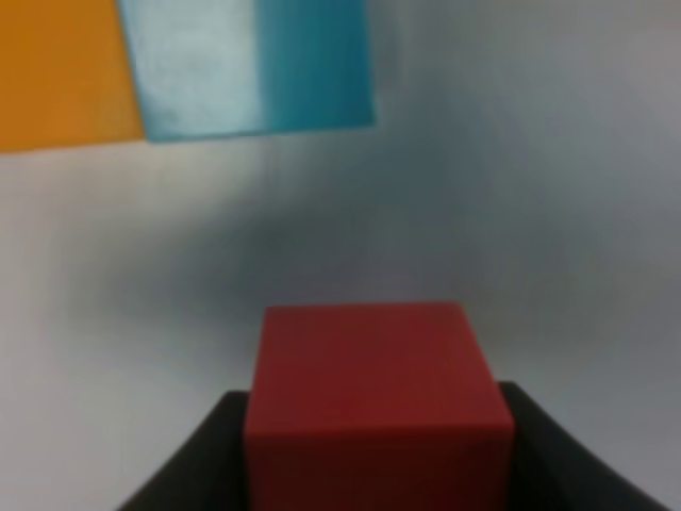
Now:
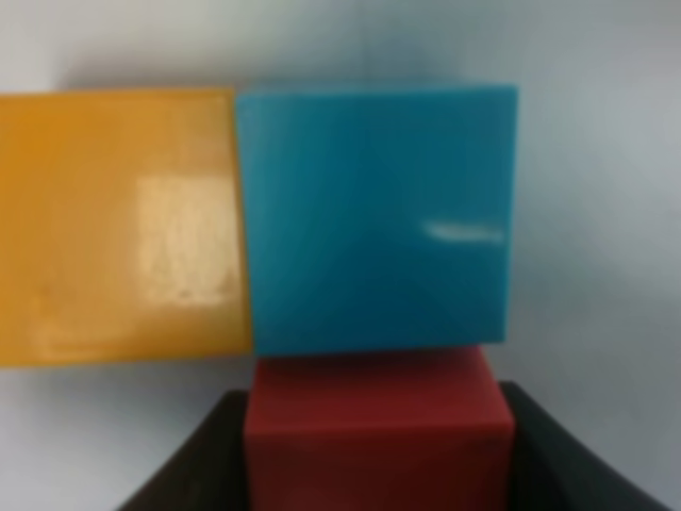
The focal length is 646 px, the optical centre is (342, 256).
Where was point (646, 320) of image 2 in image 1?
[532, 134]
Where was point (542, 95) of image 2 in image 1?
out of view
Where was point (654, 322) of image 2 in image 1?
[540, 134]
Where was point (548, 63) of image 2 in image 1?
out of view
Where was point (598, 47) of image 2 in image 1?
out of view
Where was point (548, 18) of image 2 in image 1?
out of view
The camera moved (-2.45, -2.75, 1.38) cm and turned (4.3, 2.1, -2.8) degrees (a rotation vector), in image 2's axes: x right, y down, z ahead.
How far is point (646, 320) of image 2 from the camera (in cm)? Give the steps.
Same point in image 1: (532, 134)
Lens distortion: small
Without the rotation = (532, 134) rotated by (-4.3, -2.1, 2.8) degrees = (509, 193)
Parallax in x = 509 - 646 = -137 px
Pixels from centre = 509 - 342 = 167 px
Depth = (focal length · move right - pixels from centre · move ahead) / parallax = (646 · (-2.45) - 167 · 1.38) / (-137) = (-1582.7 - 230.46) / (-137) = -1813.16 / (-137) = 13.2 cm
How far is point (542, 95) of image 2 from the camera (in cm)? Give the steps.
Same point in image 1: out of view, so can't triangulate
Estimated depth ≈ 12.5 cm
